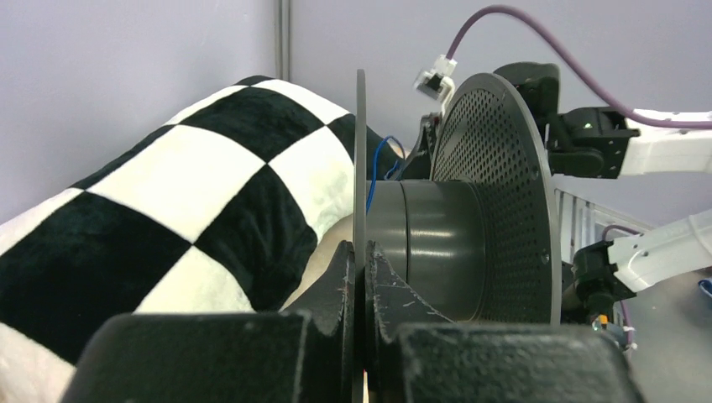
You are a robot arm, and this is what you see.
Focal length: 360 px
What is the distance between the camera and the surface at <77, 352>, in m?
0.334 meters.
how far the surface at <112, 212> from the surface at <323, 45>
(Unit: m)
0.620 meters.
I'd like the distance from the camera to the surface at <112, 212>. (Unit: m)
0.410 meters.
